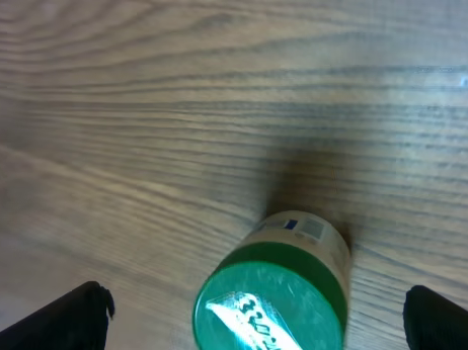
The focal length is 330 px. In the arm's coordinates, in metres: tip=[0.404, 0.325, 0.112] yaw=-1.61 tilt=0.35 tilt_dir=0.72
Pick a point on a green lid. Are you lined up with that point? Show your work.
Green lid: at (269, 318)
Going straight down, the gripper lands at: (289, 247)
Gap right in the image ≈ -0.004 m
Gap up in the image ≈ -0.024 m
Image right, in the arm's axes = (cos(yaw), sin(yaw)) = (cos(-1.61), sin(-1.61)) = (-0.039, -0.999)
Image up, in the arm's axes = (-sin(yaw), cos(yaw)) = (0.999, -0.039)
Move = gap right * image right + gap up * image up = -0.004 * (-0.039, -0.999) + (-0.024) * (0.999, -0.039) = (-0.024, 0.005) m
Target = tip + move = (0.404, 0.325) + (-0.024, 0.005) = (0.380, 0.330) m
Distance to move = sqrt((-0.024)^2 + 0.005^2) = 0.025 m
Lined up (within 0.02 m)? 0.025 >= 0.02, so no
